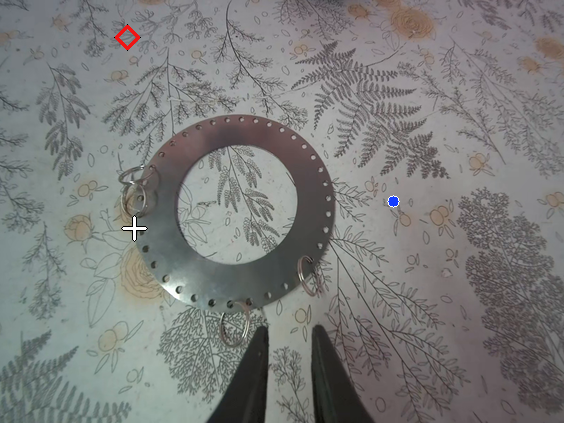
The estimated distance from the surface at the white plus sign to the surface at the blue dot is 7.2 inches.
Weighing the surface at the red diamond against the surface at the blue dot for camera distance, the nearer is the surface at the blue dot.
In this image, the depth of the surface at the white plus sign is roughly 6.5 inches.
